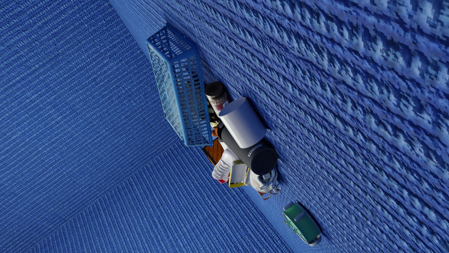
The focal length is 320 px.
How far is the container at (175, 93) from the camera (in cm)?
103.8
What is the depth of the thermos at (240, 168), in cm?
130.0
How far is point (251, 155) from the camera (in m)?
0.91
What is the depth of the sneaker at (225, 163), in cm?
118.3
